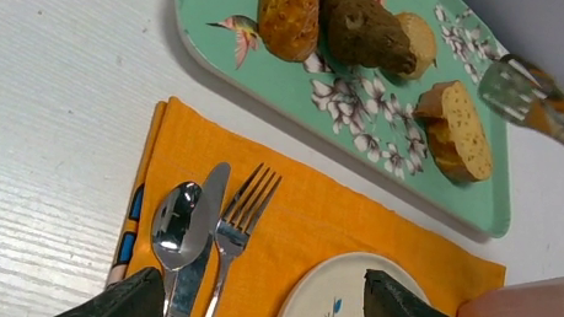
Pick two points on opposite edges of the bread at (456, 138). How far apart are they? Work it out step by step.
Actual span: about 11.2 cm
Endpoints: (433, 86), (476, 181)
Span in pixels = sqrt((476 - 433)^2 + (181 - 86)^2) = 104 px
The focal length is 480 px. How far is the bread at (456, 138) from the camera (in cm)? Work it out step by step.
Depth = focal length * actual span / span in pixels = 480 * 11.2 / 104 = 51.7 cm
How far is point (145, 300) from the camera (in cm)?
12.8
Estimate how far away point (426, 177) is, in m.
0.500
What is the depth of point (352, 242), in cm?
39.8
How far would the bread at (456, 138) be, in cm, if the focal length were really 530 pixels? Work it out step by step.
Depth = focal length * actual span / span in pixels = 530 * 11.2 / 104 = 57.1 cm
